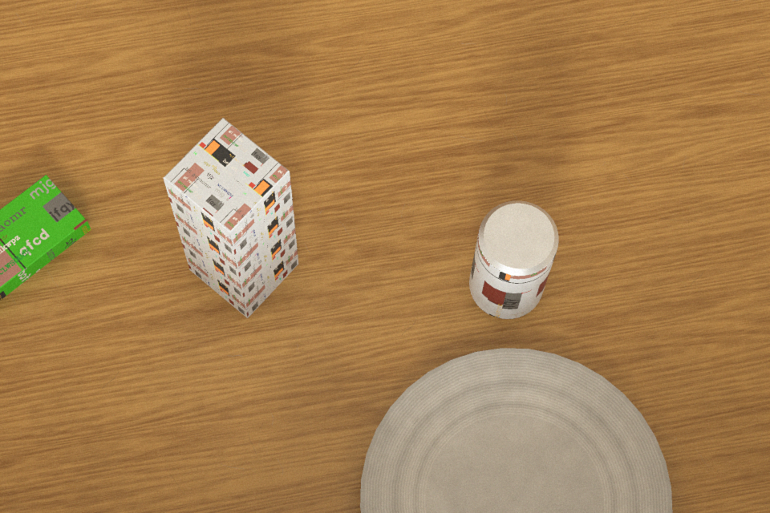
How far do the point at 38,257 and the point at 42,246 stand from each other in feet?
0.035

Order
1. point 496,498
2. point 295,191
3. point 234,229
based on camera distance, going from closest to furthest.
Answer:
point 234,229, point 496,498, point 295,191

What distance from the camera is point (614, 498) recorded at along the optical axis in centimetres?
134.0

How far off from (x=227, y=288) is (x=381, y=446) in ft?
0.618

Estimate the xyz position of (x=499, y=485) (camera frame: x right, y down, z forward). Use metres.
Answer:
(0.097, 0.194, 1.345)

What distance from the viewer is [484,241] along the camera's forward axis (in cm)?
129.5

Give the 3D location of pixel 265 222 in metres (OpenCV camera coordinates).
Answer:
(-0.095, -0.027, 1.255)

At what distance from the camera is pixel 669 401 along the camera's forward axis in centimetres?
137.7

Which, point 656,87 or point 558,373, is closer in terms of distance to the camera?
point 558,373

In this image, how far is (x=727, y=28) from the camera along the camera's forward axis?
1507 millimetres

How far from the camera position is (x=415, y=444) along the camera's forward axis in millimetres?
1349

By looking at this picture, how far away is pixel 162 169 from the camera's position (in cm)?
144.5

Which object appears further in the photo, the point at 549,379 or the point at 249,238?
the point at 549,379

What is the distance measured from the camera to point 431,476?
134.6 centimetres

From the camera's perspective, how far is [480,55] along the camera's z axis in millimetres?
1492

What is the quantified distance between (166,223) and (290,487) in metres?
0.268

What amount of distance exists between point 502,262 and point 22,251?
42.6 cm
